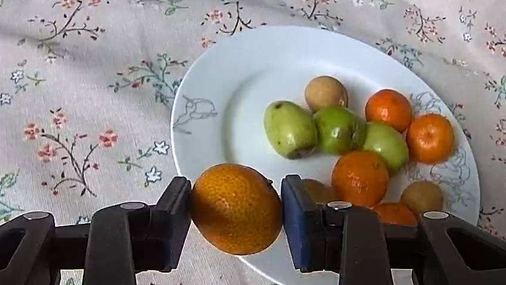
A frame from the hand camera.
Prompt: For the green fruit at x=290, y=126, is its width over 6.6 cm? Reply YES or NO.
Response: NO

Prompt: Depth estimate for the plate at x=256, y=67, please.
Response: 29.4 cm

